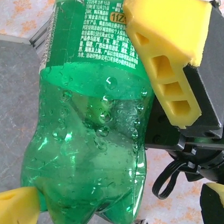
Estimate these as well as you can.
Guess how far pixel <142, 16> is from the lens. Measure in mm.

85mm.

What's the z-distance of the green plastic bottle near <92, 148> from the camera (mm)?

87mm.

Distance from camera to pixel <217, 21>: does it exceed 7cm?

Yep.

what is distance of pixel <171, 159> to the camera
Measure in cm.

64.8cm.

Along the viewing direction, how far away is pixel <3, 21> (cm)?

59.9cm.

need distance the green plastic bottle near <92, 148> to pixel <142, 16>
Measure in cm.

5.7cm.

